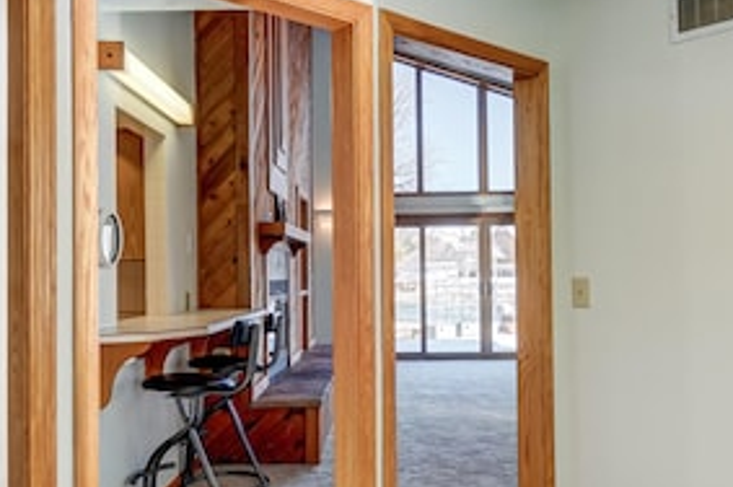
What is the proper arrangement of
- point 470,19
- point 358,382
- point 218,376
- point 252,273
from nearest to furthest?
point 358,382 < point 470,19 < point 218,376 < point 252,273

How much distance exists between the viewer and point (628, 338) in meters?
2.78

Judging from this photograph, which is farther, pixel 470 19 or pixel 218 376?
pixel 218 376

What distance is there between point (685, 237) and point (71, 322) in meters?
2.06

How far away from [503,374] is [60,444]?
8.29 meters

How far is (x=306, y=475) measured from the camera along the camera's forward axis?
15.1 ft

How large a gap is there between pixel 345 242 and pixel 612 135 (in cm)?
123

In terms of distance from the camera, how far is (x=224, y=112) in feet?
16.7

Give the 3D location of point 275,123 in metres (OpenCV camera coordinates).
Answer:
(-0.83, -1.11, 6.87)

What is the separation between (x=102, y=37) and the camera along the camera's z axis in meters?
3.45

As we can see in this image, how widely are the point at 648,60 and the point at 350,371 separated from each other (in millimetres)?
1629

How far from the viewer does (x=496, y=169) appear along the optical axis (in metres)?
11.4

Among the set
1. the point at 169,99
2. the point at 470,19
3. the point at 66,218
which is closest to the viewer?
the point at 66,218

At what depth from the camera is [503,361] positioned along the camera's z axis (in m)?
10.8

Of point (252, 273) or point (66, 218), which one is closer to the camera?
point (66, 218)

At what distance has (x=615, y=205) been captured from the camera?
9.28ft

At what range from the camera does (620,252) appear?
2.81 metres

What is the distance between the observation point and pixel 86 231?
1.69 meters

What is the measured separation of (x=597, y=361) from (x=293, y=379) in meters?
3.32

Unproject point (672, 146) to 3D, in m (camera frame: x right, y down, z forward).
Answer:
(1.13, -0.35, 2.65)

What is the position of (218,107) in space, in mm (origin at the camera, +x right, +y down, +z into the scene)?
(-1001, -927, 5090)

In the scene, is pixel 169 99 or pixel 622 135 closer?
pixel 622 135

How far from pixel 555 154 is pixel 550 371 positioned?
2.89 feet
